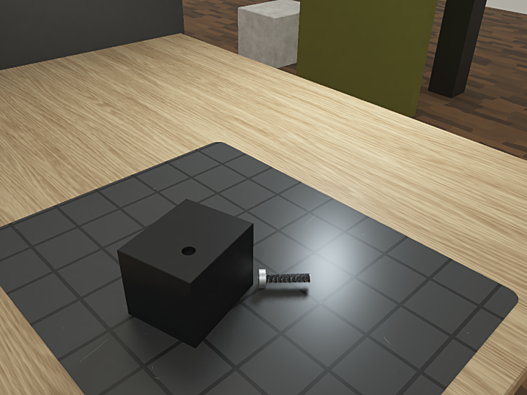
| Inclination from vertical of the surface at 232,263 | 0 degrees |
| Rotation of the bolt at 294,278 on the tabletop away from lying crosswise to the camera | 3 degrees |
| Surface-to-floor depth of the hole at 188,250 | 0.2 inches |
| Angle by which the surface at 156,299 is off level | 90 degrees |
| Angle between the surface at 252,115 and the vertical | 90 degrees |
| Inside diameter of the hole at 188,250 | 0.5 inches |
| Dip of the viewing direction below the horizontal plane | 33 degrees |
